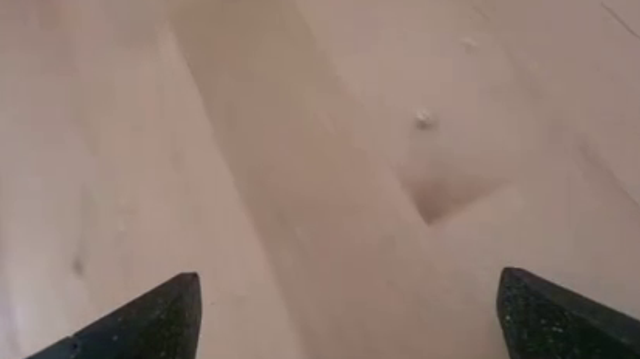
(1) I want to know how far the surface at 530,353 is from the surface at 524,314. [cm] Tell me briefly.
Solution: roughly 0.7 cm
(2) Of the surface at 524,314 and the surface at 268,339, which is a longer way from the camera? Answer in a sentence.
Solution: The surface at 268,339 is further.
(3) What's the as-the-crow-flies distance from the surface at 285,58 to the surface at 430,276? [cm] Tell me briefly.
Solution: 8.9 cm or so.
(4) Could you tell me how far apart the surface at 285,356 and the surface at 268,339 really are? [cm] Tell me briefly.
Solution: Estimated: 0.7 cm.
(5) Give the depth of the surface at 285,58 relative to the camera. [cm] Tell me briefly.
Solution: 17.2 cm.
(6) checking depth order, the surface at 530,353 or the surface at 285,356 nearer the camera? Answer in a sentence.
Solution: That's the surface at 530,353.
